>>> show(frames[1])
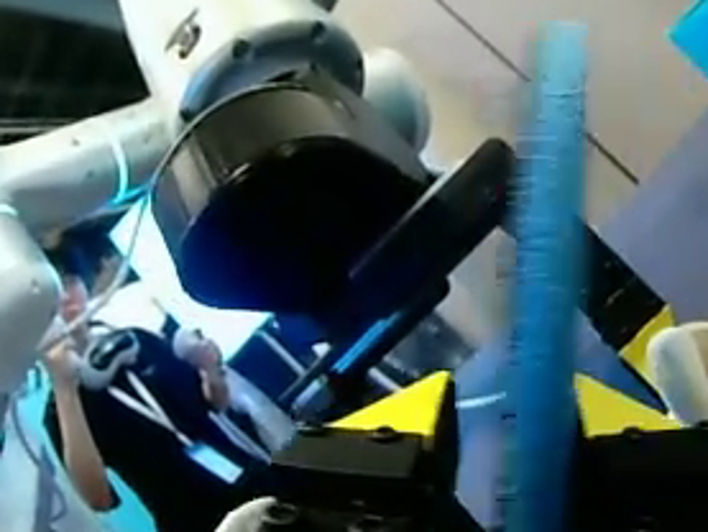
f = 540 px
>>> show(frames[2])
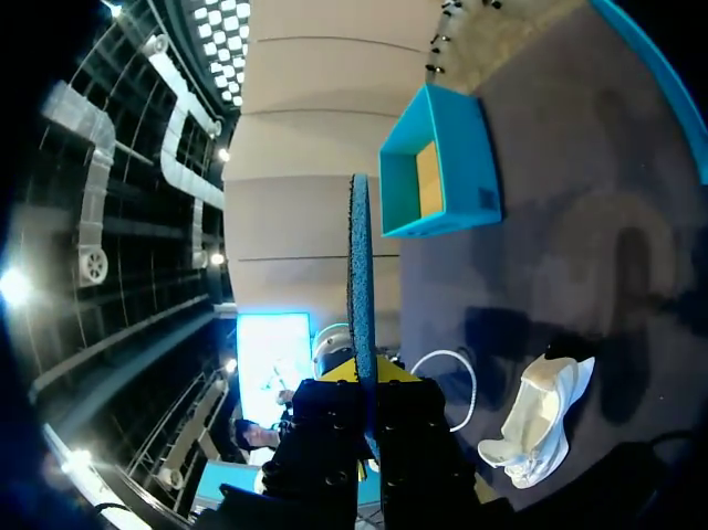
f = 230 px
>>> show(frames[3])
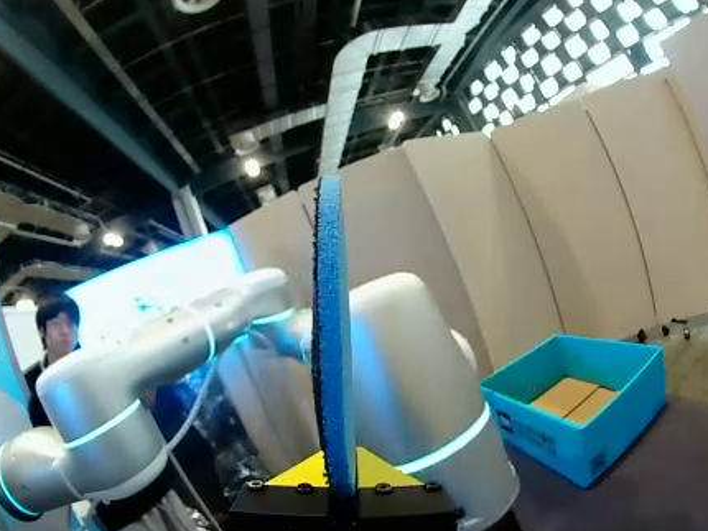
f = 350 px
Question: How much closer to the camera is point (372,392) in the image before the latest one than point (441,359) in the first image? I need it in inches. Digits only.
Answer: 85.8

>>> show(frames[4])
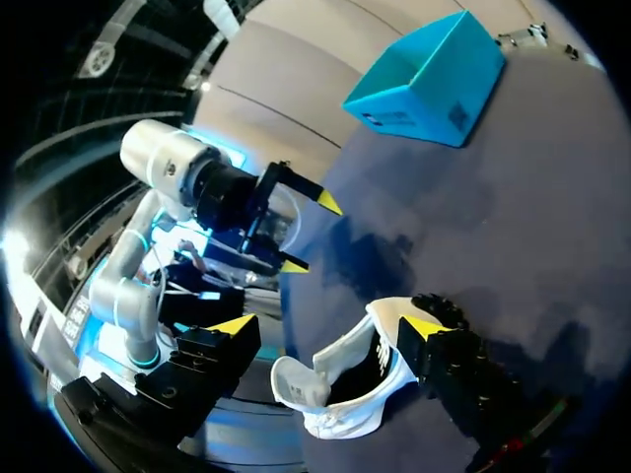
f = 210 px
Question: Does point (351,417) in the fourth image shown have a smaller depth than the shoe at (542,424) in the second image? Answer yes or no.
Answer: Yes.

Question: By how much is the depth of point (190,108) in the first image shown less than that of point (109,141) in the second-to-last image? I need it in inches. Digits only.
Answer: 127.4

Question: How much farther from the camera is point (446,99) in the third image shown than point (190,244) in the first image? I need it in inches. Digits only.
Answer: 213.8

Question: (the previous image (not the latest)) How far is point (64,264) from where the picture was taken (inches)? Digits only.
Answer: 181.8

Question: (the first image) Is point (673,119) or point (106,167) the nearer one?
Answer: point (106,167)

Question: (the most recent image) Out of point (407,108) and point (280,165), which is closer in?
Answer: point (280,165)

